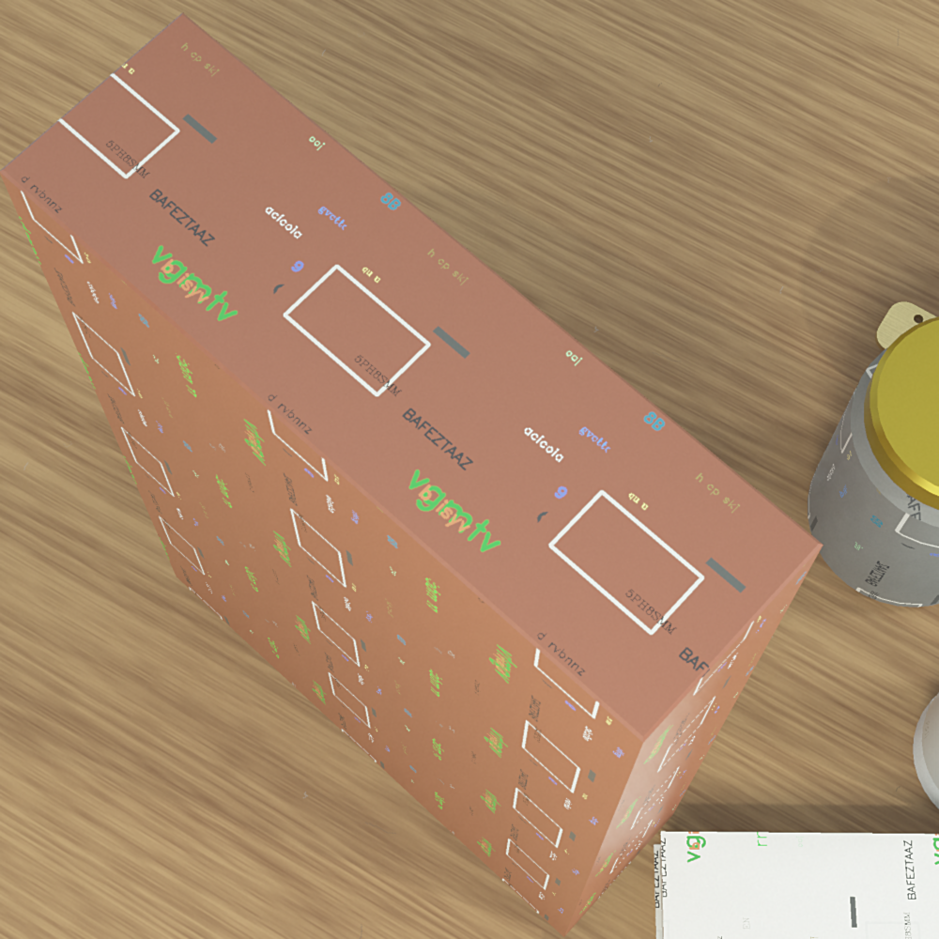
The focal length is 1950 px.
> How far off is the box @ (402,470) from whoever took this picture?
Depth: 16.8 inches.
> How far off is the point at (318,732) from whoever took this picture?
Depth: 28.5 inches.
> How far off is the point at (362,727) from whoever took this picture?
Depth: 26.7 inches.
